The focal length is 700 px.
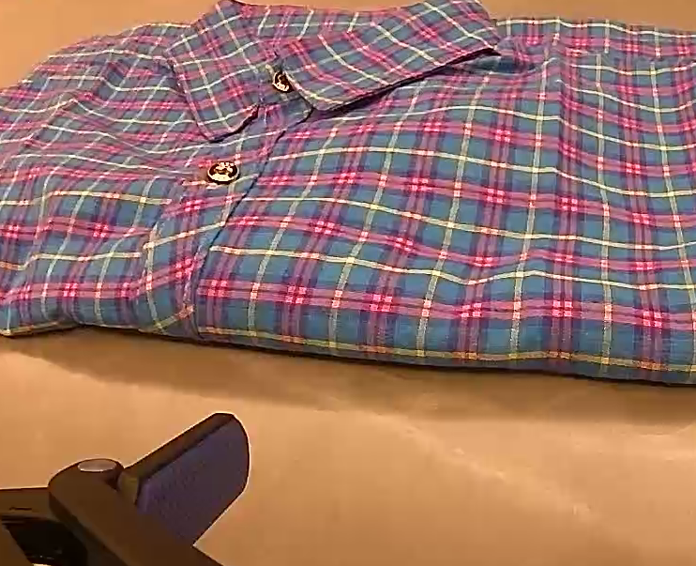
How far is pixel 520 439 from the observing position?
0.652ft

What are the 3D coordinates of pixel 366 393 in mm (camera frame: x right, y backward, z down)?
(5, -221, 35)

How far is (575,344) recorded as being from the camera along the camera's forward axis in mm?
201

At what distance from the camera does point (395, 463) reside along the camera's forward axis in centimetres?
20.1

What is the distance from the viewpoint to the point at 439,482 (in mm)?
194

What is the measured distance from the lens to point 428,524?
18.6cm

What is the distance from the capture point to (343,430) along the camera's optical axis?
21.2 centimetres

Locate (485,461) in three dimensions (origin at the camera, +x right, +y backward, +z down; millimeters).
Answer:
(39, -196, 52)

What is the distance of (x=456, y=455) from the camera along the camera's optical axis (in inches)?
7.84

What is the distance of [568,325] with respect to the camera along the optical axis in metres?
0.20

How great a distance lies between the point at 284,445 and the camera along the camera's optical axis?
0.697 ft
